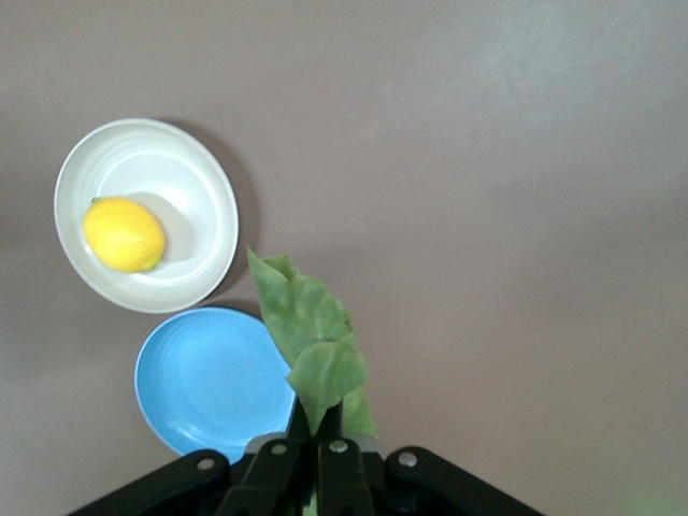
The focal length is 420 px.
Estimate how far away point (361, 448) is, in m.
0.123
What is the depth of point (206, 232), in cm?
42.5
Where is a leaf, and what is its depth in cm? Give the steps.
Location: (306, 334)
Opposite edges: (283, 356), (351, 328)
Size in the image = √((351 - 283)² + (356 - 328)²) = 74 px
Actual size ≈ 2.6 cm
Distance = focal length · actual size / size in the image = 420 · 2.6 / 74 = 14.8 cm
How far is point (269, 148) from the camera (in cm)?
40.6
